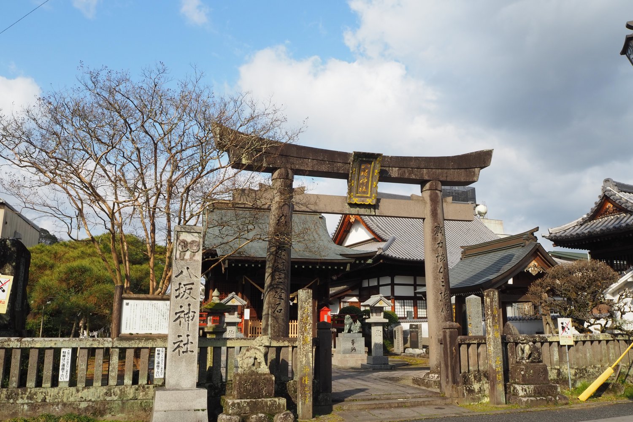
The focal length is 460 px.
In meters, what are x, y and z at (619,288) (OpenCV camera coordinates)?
(9.96, 2.53, 15.18)

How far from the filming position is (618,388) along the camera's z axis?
11195 mm

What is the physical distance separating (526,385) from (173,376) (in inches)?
286

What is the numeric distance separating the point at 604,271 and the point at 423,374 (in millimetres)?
5664

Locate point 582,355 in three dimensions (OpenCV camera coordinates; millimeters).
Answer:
(6606, 3578, 11477)

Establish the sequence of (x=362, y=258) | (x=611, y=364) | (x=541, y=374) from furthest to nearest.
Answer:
(x=362, y=258) → (x=611, y=364) → (x=541, y=374)

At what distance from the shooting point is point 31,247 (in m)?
24.4

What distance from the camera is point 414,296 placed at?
25.9 meters

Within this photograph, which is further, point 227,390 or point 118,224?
point 118,224

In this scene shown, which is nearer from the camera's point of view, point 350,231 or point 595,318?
point 595,318

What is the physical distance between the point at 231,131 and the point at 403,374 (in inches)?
365

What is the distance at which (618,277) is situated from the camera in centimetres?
1262

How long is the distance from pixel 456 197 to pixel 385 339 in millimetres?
44233

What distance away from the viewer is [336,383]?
12.3m

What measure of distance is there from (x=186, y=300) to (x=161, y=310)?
785 millimetres

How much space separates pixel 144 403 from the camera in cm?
777

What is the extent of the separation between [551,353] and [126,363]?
9439 mm

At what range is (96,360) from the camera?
7746 millimetres

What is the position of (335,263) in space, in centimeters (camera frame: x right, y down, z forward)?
(82, 232, 2025)

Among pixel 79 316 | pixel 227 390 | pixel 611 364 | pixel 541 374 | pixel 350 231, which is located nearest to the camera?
pixel 227 390

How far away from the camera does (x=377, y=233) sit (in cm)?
2983

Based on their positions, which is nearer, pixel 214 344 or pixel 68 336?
pixel 214 344

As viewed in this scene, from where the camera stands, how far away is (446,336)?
10.1 m
